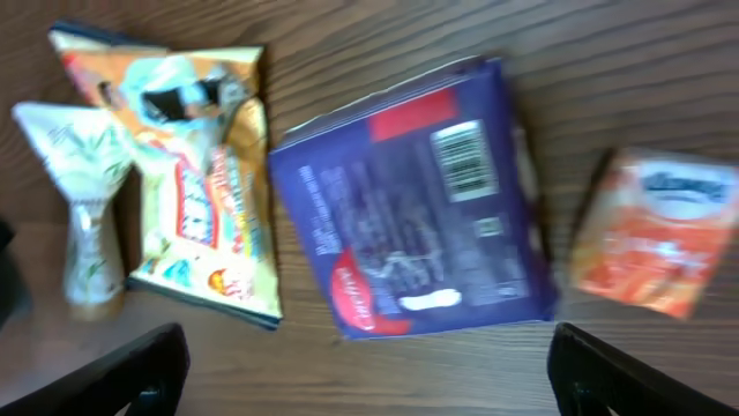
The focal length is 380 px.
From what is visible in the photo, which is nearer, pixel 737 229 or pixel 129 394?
pixel 129 394

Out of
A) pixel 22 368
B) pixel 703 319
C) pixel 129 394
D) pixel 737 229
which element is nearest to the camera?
pixel 129 394

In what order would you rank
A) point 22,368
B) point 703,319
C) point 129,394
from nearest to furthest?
point 129,394
point 703,319
point 22,368

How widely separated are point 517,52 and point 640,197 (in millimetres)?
89

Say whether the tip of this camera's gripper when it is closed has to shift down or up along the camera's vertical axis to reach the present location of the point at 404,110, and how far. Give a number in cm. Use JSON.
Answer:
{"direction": "up", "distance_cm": 7.6}

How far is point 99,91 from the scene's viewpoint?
0.23m

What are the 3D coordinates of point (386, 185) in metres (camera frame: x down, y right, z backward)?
(-0.010, 0.009, -0.172)

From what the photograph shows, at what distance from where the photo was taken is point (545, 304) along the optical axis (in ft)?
0.57

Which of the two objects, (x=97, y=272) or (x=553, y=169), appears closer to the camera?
(x=553, y=169)

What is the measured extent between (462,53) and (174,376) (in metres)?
0.19

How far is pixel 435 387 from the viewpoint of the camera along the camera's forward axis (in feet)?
0.92

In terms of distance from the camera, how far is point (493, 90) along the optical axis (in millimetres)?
148

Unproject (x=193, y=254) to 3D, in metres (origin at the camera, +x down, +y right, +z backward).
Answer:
(0.036, -0.130, -0.280)

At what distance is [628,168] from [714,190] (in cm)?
3.1

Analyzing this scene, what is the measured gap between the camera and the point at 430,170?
0.16m

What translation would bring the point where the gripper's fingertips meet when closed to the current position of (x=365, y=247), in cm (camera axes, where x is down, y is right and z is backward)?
(-1.4, 0.0, -9.3)

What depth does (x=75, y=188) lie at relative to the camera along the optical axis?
272 millimetres

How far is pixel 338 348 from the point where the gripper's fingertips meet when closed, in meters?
0.22

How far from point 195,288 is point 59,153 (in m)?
0.13

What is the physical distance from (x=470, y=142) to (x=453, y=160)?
0.01 meters

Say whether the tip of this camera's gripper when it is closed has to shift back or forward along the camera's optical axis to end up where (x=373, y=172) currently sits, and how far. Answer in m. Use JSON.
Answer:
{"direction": "forward", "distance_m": 0.077}

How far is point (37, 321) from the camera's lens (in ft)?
1.57

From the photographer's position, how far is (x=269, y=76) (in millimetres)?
240

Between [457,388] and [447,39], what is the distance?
0.776 feet

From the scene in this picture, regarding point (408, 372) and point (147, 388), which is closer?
point (147, 388)

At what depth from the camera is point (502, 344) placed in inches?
9.77

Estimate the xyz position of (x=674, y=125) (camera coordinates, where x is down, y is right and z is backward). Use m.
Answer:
(-0.038, 0.145, -0.174)
